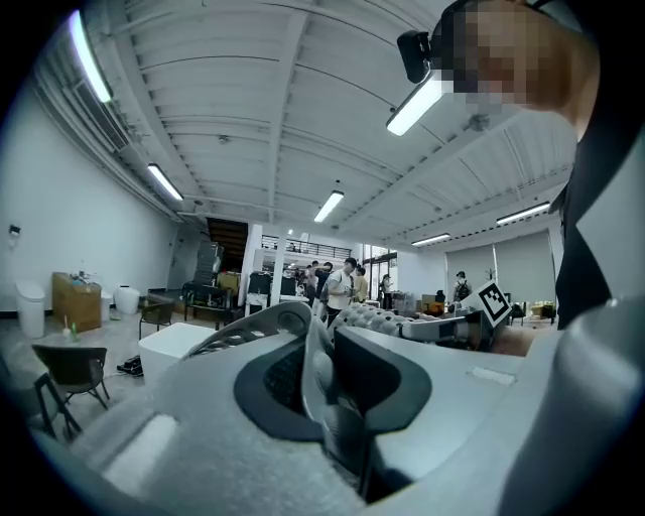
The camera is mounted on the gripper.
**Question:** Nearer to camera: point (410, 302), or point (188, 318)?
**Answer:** point (188, 318)

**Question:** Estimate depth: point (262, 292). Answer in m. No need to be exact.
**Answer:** 3.8

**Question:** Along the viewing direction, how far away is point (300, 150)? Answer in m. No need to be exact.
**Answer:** 1.8

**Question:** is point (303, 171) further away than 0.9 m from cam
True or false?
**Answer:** true

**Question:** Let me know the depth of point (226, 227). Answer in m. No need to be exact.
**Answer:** 4.1

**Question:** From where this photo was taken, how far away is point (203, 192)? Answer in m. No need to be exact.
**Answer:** 2.8

